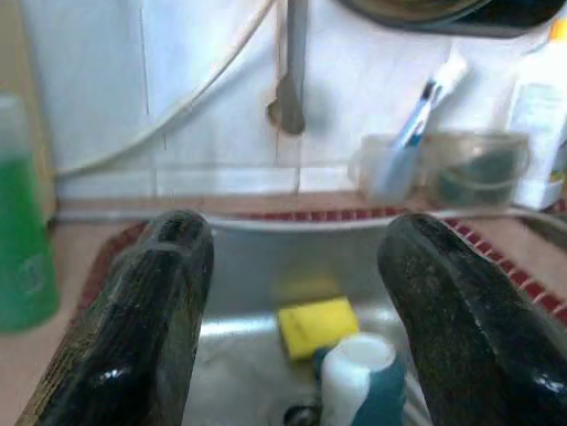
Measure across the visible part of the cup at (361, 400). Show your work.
True size ≈ 7.6 cm
Endpoints: (321, 400), (404, 400)
Size in pixels = 404 - 321 = 83 px
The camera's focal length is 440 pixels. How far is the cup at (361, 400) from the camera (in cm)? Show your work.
Distance from the camera = focal length · true size / size in pixels = 440 · 7.6 / 83 = 40.3 cm
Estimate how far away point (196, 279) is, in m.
0.089
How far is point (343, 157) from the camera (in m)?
0.595
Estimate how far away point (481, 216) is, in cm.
53.3
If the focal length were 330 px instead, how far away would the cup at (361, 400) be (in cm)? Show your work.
Distance from the camera = focal length · true size / size in pixels = 330 · 7.6 / 83 = 30.2 cm
